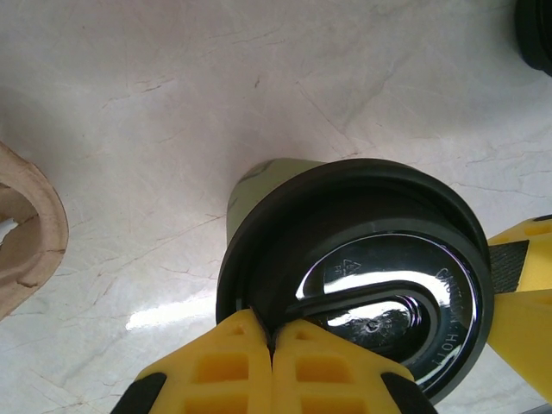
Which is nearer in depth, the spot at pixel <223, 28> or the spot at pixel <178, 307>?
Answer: I'd say the spot at pixel <223, 28>.
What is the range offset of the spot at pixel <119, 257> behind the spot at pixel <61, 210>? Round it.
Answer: That's about 5 cm.
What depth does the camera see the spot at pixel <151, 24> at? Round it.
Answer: 17 cm from the camera.
